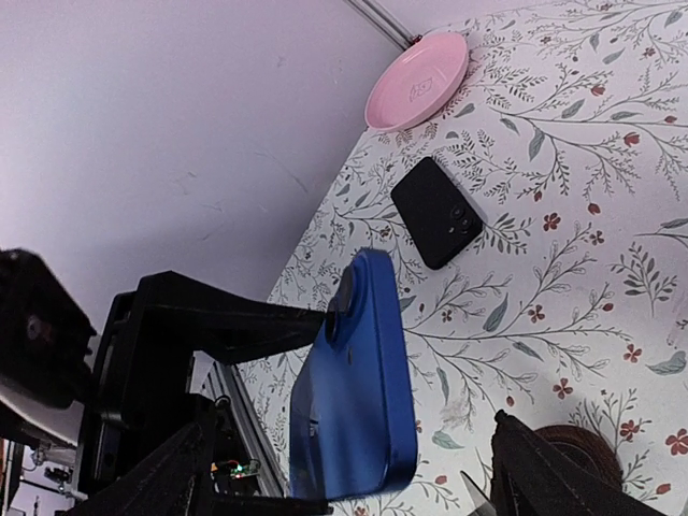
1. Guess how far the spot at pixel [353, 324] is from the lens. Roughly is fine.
Roughly 11 cm.
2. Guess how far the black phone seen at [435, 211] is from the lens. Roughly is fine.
Roughly 38 cm.
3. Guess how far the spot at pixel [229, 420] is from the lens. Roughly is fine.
Roughly 52 cm.
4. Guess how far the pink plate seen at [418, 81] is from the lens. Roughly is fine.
Roughly 52 cm.
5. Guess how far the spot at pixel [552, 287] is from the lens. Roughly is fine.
Roughly 25 cm.
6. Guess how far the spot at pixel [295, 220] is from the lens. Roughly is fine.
Roughly 68 cm.
